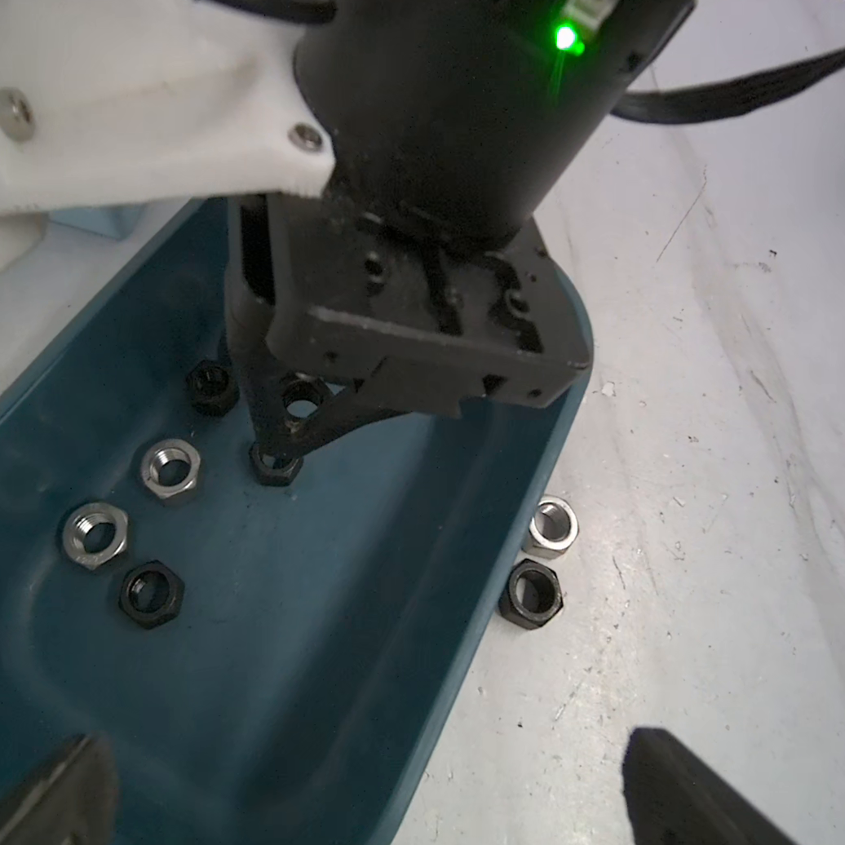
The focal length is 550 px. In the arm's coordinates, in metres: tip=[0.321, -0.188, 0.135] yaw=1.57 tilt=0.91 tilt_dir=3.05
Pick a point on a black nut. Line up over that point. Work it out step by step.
Black nut: pixel (148, 590)
Where the gripper would land: (308, 731)
Offset right in the picture ~ -0.063 m
Offset up in the picture ~ 0.046 m
Picture right, in the arm's axes = (cos(yaw), sin(yaw)) = (cos(1.57), sin(1.57)) = (0.001, 1.000)
Picture up, in the arm's axes = (-sin(yaw), cos(yaw)) = (-1.000, 0.001)
Move = offset right * picture right + offset up * picture up = -0.063 * (0.001, 1.000) + 0.046 * (-1.000, 0.001) = (-0.046, -0.063) m
Target = tip + move = (0.321, -0.188) + (-0.046, -0.063) = (0.275, -0.251) m
Distance to move = sqrt((-0.046)**2 + (-0.063)**2) = 0.078 m
Lined up before moving (within 0.02 m)? 0.078 >= 0.02, so no
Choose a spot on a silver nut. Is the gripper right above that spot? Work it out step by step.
Silver nut: pixel (77, 533)
Where the gripper would land: (308, 731)
Offset right in the picture ~ -0.091 m
Offset up in the picture ~ 0.065 m
Picture right, in the arm's axes = (cos(yaw), sin(yaw)) = (cos(1.57), sin(1.57)) = (0.001, 1.000)
Picture up, in the arm's axes = (-sin(yaw), cos(yaw)) = (-1.000, 0.001)
Move = offset right * picture right + offset up * picture up = -0.091 * (0.001, 1.000) + 0.065 * (-1.000, 0.001) = (-0.065, -0.091) m
Target = tip + move = (0.321, -0.188) + (-0.065, -0.091) = (0.256, -0.279) m
Distance to move = sqrt((-0.065)**2 + (-0.091)**2) = 0.112 m
Lined up (within 0.02 m)? 0.112 >= 0.02, so no
